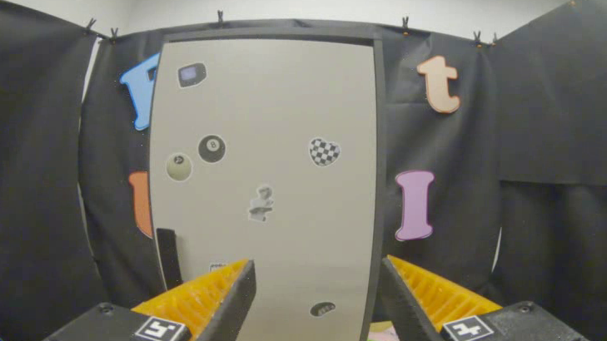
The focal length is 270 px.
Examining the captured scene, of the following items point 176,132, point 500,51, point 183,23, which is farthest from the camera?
point 183,23

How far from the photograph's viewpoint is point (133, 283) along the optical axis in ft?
2.888

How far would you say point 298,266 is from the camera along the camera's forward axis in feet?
1.333

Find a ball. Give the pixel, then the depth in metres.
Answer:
(211, 148), 0.395 metres

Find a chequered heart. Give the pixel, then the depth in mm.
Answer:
(323,151), 401 mm

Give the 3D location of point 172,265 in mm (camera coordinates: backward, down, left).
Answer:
(-375, 175, 209)

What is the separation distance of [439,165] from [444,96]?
0.319m

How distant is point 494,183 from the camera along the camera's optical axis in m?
0.930

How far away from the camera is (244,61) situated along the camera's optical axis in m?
0.396

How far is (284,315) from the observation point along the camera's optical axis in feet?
1.351

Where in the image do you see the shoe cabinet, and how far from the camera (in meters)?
(269, 204), 0.400 meters

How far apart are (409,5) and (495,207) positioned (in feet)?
3.620

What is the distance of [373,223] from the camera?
0.411 metres

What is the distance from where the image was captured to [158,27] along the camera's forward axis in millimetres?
1020

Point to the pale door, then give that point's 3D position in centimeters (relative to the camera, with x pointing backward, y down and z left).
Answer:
(302, 103), at (-39.9, -11.5, 0.2)

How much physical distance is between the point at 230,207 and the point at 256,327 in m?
0.264

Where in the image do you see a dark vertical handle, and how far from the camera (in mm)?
(170,258), 375 mm

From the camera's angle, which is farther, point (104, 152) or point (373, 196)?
point (104, 152)

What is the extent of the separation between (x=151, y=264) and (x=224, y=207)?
2.550 ft

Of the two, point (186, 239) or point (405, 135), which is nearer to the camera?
point (186, 239)

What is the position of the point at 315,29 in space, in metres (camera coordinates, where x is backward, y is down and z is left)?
(-0.395, -0.267, -0.018)

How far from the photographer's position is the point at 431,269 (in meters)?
0.956
